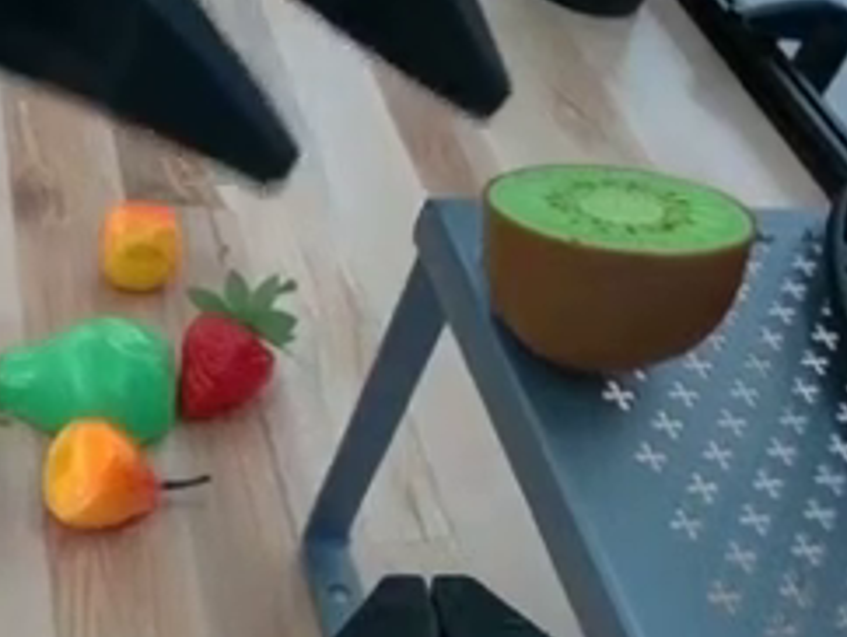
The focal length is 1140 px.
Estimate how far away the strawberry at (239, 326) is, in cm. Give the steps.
Actual span: about 4.4 cm
Opposite edges: (227, 409), (246, 281)
Span in the image = sqrt((246 - 227)^2 + (409 - 281)^2) = 129 px
Depth = focal length * actual span / span in the image = 1140 * 4.4 / 129 = 38.9 cm
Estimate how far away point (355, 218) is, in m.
0.47
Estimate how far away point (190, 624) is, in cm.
33.1
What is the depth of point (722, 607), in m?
0.20
